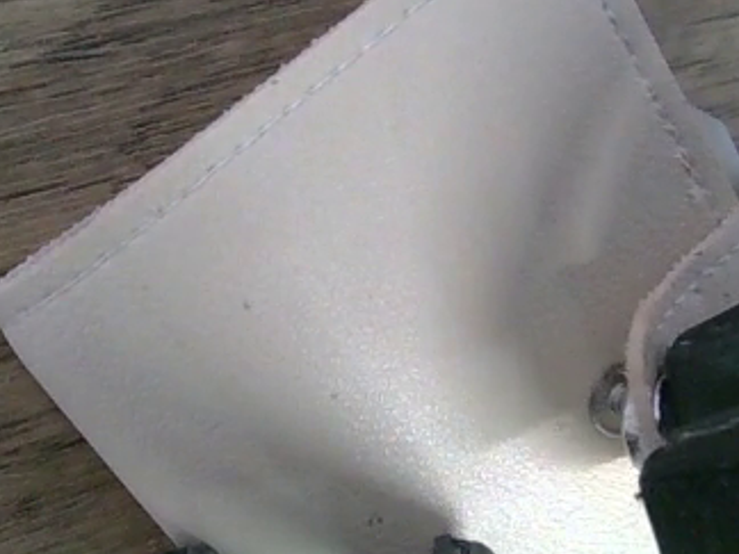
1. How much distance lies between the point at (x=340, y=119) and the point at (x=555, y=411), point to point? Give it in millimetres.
41 millimetres
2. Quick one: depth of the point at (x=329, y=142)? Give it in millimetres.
89 millimetres
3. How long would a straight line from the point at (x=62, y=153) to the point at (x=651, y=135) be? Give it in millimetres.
66 millimetres
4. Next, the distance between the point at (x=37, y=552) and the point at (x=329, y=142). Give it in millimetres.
54 millimetres
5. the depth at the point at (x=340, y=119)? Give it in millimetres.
89 millimetres
